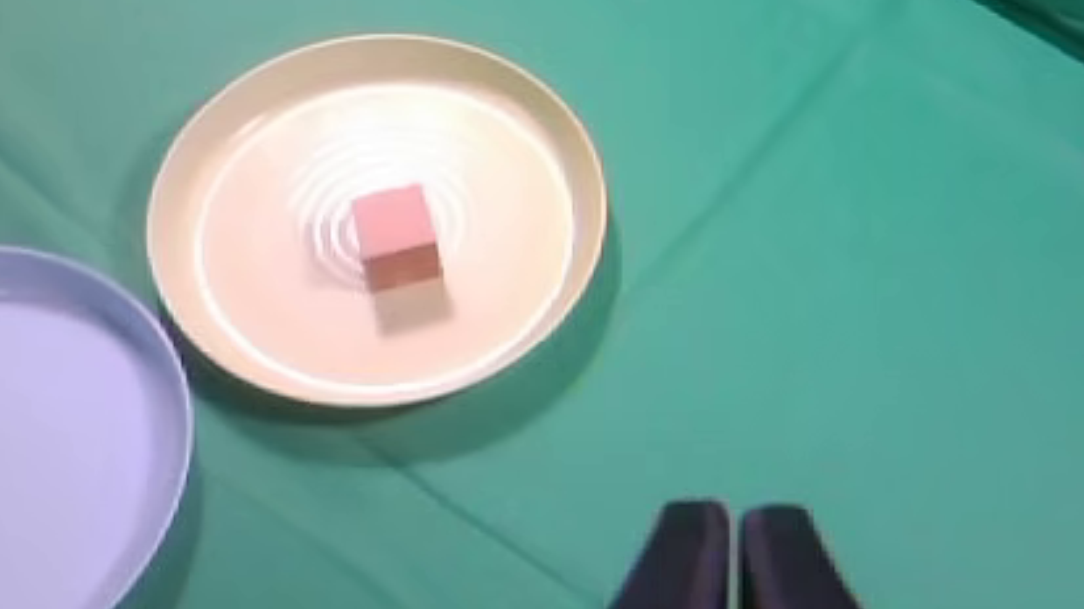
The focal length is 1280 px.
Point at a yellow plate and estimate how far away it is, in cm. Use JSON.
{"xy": [342, 119], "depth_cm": 59.1}
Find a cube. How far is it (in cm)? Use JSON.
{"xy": [395, 219], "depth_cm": 53.1}
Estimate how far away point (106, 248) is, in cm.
55.3
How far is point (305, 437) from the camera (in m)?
0.52
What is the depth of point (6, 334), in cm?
51.9
